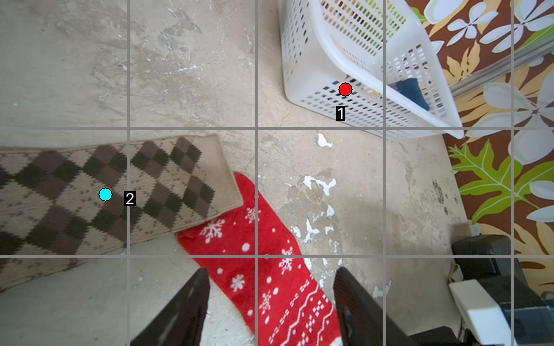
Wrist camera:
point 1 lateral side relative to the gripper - right
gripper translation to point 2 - left: 11.8 cm, then up: 1.3 cm, then forward: 5.0 cm
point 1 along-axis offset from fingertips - 17.7 cm
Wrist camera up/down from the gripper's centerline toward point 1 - up
